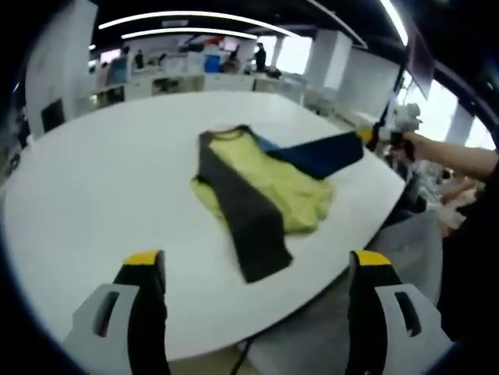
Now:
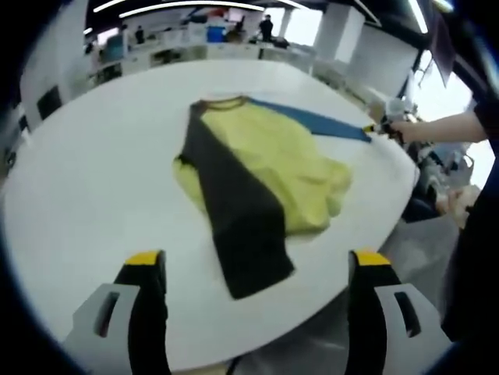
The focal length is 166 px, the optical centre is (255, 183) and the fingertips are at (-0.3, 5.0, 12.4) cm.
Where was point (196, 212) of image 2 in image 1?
[213, 219]
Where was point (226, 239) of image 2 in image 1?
[240, 235]
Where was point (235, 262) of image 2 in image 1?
[247, 254]
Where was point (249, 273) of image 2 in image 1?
[258, 261]
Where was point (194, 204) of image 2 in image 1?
[211, 212]
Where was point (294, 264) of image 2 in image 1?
[292, 255]
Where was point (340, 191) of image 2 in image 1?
[326, 202]
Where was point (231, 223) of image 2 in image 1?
[242, 225]
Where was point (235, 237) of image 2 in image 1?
[247, 234]
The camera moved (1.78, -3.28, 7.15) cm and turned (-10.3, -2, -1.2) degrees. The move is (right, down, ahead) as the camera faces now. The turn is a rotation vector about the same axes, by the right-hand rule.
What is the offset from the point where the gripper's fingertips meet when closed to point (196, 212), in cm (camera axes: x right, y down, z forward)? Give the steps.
Match in image 1: (213, 219)
Lens distortion: small
With the camera's turn undone = (213, 219) rotated by (10.3, 2, 1.2) degrees = (220, 188)
Shift in x = 220 - 196 = 24 px
Pixels from centre = 220 - 255 = -35 px
Depth = (focal length · move right - pixels from centre · move ahead) / shift = (166 · 1.78 - (-35) · 7.15) / 24 = (295.48 - (-250.25)) / 24 = 545.73 / 24 = 22.7 cm
Right of the camera ≈ -8.5 cm
Down from the camera ≈ 4.2 cm
Offset = (right, down, depth) - fingertips = (-8.5, 4.2, 22.7) - (-0.3, 5.0, 12.4) = (-8.2, -0.8, 10.3) cm
Would the fingertips close on that exact spot? no
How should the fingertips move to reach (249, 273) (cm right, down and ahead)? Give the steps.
Match in image 1: (258, 261)
Lens distortion: large, but it has little effect on this depth
With the camera's turn undone = (258, 261) rotated by (10.3, 2, 1.2) degrees = (262, 227)
Shift in y = 227 - 273 = -46 px
Pixels from centre = 227 - 183 = 44 px
Depth = (focal length · move down - pixels from centre · move ahead) / shift = (166 · (-3.28) - 44 · 7.15) / (-46) = (-544.48 - 314.6) / (-46) = -859.08 / (-46) = 18.7 cm
Right of the camera ≈ -0.8 cm
Down from the camera ≈ 11.2 cm
Offset = (right, down, depth) - fingertips = (-0.8, 11.2, 18.7) - (-0.3, 5.0, 12.4) = (-0.5, 6.2, 6.3) cm
Would the fingertips close on that exact spot? no
